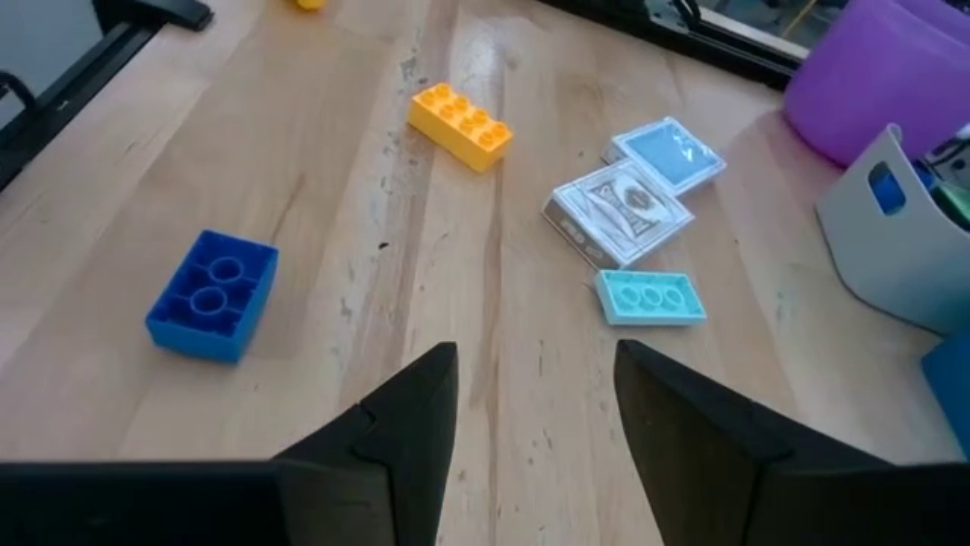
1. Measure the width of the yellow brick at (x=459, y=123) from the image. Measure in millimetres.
Approximately 36 millimetres.
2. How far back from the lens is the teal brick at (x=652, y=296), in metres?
Approximately 0.291 metres.
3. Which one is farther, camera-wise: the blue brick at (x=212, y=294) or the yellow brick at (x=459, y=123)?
The yellow brick.
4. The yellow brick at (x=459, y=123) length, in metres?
Approximately 0.069 metres.
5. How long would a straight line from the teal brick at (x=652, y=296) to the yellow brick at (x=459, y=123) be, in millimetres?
Approximately 161 millimetres.
